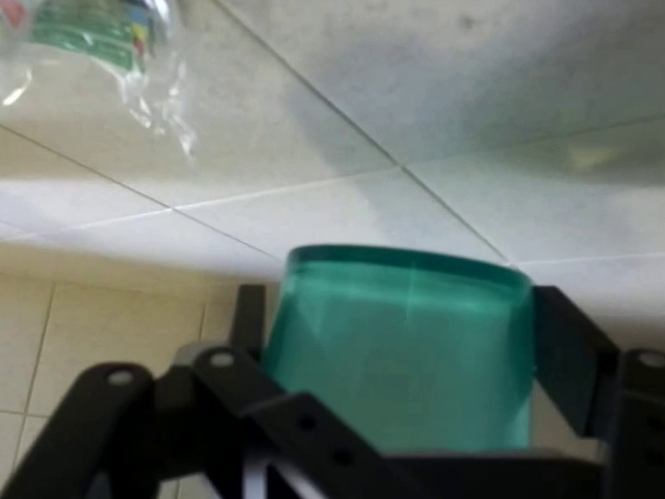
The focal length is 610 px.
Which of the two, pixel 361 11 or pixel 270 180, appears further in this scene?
pixel 270 180

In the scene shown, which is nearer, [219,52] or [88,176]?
[219,52]

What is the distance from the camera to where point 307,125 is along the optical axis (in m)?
0.172

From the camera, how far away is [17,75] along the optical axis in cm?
15.6

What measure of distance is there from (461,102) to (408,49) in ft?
0.085

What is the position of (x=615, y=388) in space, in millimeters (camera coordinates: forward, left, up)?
(115, -51, -25)

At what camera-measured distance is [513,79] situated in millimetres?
144

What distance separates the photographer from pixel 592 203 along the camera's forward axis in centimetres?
20.9

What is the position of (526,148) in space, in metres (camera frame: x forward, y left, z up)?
(0.175, -0.054, 0.028)

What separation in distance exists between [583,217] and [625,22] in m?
0.107

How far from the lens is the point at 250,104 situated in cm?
16.3

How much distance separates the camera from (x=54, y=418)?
0.098 m

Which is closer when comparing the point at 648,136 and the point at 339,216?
the point at 648,136

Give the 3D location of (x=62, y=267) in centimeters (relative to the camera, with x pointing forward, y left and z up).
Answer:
(37.5, 17.2, -1.2)

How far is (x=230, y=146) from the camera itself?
0.615 ft

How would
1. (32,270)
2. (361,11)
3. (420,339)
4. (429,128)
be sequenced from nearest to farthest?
(361,11)
(420,339)
(429,128)
(32,270)

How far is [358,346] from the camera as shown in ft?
0.480

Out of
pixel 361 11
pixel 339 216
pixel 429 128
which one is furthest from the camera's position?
pixel 339 216

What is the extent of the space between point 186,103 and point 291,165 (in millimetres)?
44

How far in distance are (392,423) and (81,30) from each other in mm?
111

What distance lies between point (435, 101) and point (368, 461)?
98 mm

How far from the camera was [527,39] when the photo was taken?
5.13 inches

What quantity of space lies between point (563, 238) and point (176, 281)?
9.30 inches
